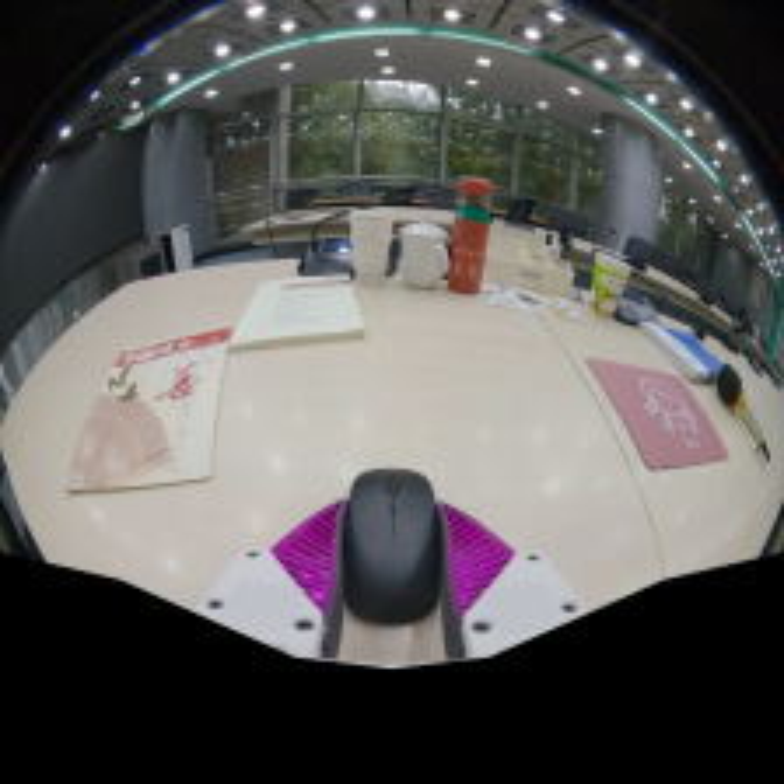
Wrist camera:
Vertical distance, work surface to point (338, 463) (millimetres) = 0
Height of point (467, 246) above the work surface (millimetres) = 92
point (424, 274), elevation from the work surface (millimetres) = 33
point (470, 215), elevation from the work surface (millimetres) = 150
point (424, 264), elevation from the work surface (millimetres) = 51
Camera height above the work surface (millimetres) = 193
